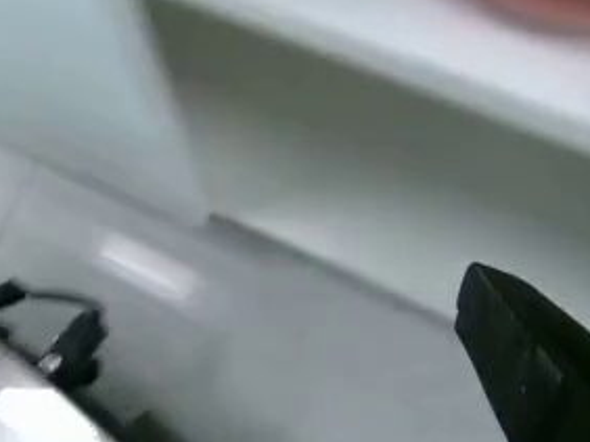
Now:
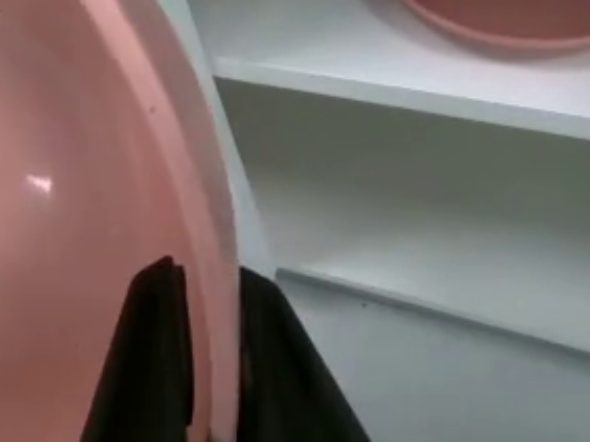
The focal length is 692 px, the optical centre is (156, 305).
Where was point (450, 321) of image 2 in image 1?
[390, 290]
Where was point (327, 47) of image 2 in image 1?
out of view
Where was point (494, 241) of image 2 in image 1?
[453, 217]
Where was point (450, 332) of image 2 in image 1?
[388, 301]
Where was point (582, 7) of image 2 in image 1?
out of view
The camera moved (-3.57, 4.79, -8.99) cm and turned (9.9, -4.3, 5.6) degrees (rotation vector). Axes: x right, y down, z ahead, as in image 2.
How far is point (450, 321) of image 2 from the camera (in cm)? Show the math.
Same point in image 1: (390, 290)
Lens distortion: small
Without the rotation = (390, 290) rotated by (-9.9, 4.3, -5.6) degrees = (455, 385)
Disparity in y = 385 - 321 = 64 px
Pixels from centre = 385 - 305 = 80 px
Depth = (focal length * move down - pixels from centre * move ahead) / disparity = (692 * 4.79 - 80 * (-8.99)) / 64 = (3314.68 - (-719.2)) / 64 = 4033.88 / 64 = 63.0 cm
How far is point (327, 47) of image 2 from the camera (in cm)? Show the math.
Same point in image 1: out of view, so can't triangulate
Depth by eye ~ 32.2 cm
